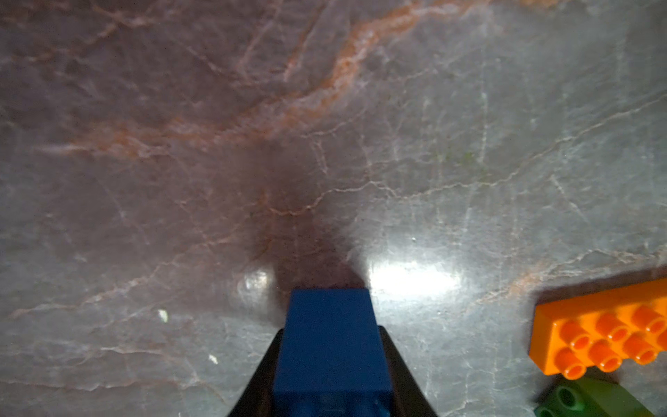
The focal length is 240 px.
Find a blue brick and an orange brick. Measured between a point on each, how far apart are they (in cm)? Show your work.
Blue brick: at (332, 371), depth ~ 6.7 cm
Orange brick: at (603, 327), depth ~ 10.1 cm
Gap in the image plane ~ 11.7 cm
Depth gap = 10.1 - 6.7 = 3.4 cm
Distance = sqrt(gap in the image plane**2 + depth gap**2) = sqrt(11.7**2 + 3.4**2) = 12.2 cm
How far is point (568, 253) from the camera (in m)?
0.100
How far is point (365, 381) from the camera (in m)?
0.065
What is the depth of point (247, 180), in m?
0.082
